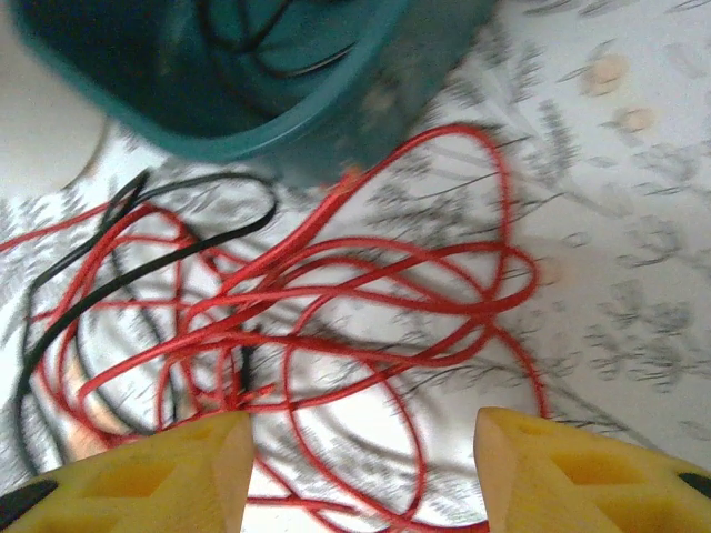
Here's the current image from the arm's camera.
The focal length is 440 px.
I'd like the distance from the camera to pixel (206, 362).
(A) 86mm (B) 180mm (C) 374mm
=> (B) 180mm
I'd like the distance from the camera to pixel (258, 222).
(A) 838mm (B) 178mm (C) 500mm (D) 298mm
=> (B) 178mm
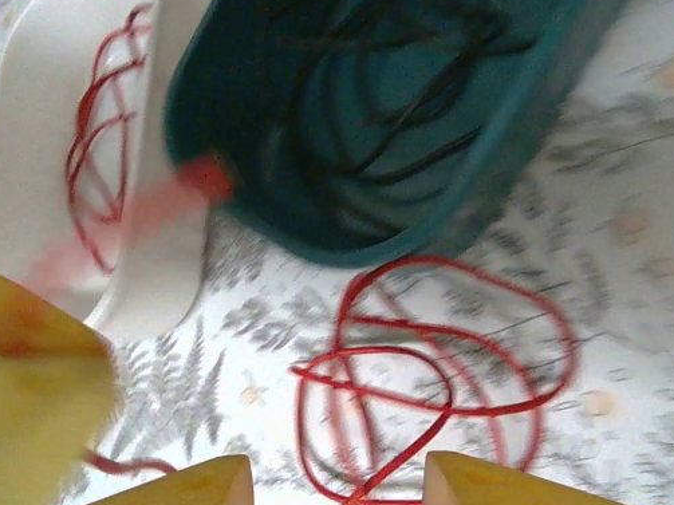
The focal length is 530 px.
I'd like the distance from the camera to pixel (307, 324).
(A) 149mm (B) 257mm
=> (B) 257mm
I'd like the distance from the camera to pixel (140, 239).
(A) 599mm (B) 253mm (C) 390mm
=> (B) 253mm
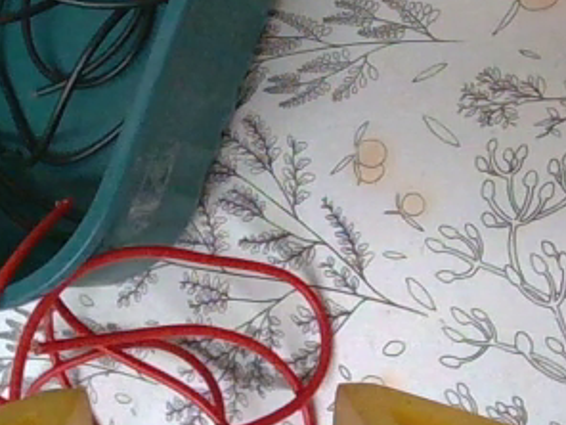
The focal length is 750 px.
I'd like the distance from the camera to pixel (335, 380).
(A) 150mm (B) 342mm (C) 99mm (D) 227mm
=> (D) 227mm
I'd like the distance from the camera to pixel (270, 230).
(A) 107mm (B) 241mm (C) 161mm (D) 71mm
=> (B) 241mm
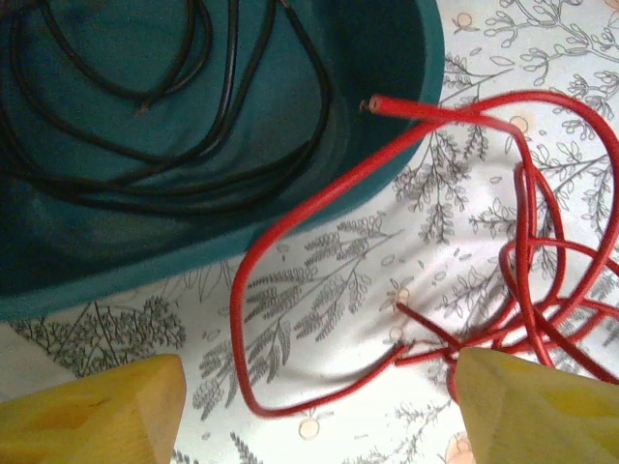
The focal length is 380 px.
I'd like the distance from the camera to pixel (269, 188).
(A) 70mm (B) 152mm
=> (B) 152mm
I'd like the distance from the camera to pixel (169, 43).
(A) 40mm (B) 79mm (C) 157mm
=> (C) 157mm
